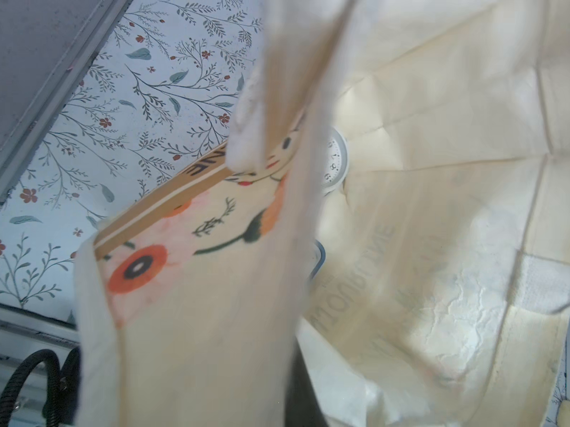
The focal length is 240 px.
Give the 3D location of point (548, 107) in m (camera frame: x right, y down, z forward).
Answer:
(0.158, -0.059, 0.143)

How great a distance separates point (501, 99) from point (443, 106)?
0.129 feet

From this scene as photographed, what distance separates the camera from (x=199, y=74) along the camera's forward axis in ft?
1.22

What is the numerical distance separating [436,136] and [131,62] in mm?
412

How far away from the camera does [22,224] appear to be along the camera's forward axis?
28.5cm

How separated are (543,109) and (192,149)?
1.177ft

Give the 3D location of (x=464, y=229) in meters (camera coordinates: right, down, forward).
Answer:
(0.155, 0.013, 0.207)

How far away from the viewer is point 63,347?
0.28 meters

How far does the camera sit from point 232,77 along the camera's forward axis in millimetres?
384

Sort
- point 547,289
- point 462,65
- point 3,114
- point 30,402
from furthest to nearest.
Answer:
point 3,114, point 30,402, point 547,289, point 462,65

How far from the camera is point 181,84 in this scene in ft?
1.19

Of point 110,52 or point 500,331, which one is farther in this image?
point 110,52

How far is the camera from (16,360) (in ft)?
0.86

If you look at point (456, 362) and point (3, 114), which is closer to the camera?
point (456, 362)

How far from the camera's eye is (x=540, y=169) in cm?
17.5

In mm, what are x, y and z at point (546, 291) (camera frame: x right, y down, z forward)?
(201, 56, 185)

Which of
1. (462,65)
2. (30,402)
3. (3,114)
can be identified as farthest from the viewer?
(3,114)

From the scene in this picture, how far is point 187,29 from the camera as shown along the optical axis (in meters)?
0.38

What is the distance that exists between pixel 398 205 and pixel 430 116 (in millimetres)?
91

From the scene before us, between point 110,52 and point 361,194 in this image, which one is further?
point 110,52

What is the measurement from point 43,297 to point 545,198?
1.639ft

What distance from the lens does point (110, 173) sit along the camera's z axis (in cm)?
31.8

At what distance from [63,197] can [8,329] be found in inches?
5.84
